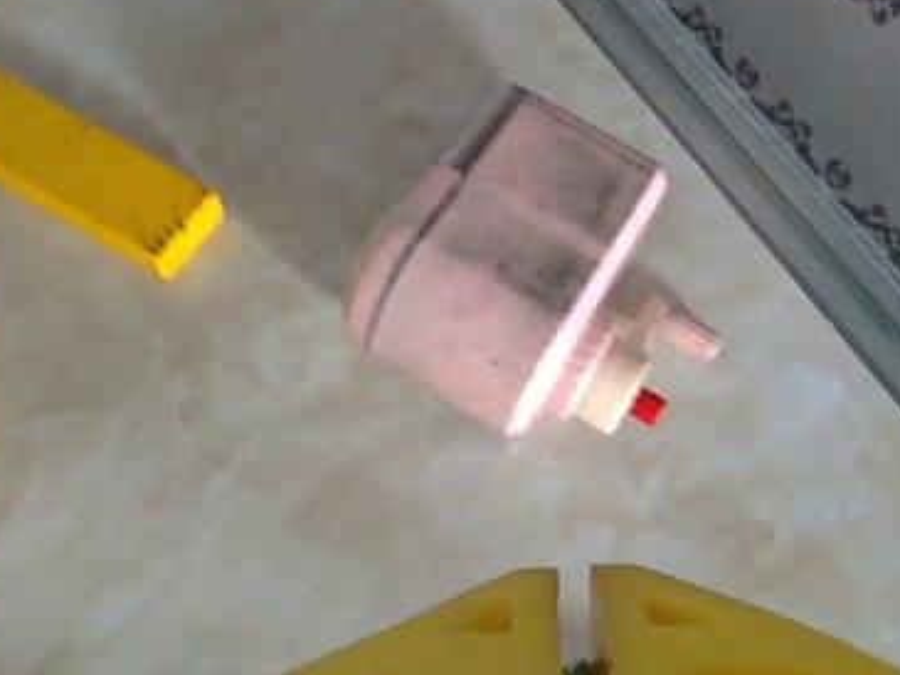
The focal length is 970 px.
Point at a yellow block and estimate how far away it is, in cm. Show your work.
Position in the image: (1, 126)
Opposite edges: (51, 211), (100, 125)
Size in pixels = √((100 - 51)² + (211 - 125)²) = 99 px
True size ≈ 3.2 cm
Distance from the camera = focal length × true size / size in pixels = 970 × 3.2 / 99 = 31.4 cm
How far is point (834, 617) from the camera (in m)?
0.284
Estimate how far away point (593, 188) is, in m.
0.276
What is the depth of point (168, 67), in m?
0.341
